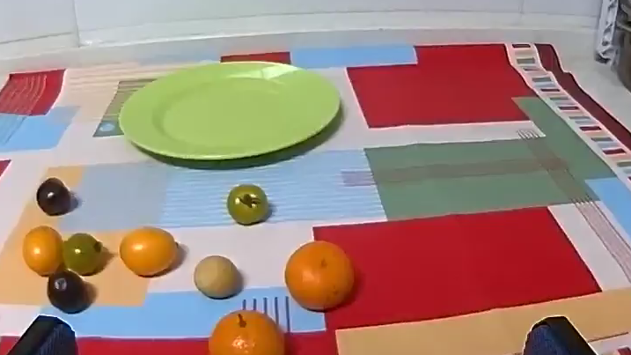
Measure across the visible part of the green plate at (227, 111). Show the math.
True size ≈ 21.7 cm
Edge pixels: (119, 121), (339, 101)
Size in pixels = √((339 − 119)² + (121 − 101)²) = 221 px
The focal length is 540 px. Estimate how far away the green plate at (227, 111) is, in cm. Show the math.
Depth = focal length × true size ÷ size in pixels = 540 × 21.7 ÷ 221 = 53.0 cm
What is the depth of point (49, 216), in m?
0.40
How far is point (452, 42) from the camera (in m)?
0.67
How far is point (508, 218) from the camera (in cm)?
38.8
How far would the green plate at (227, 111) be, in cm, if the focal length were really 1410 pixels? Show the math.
Depth = focal length × true size ÷ size in pixels = 1410 × 21.7 ÷ 221 = 138.4 cm
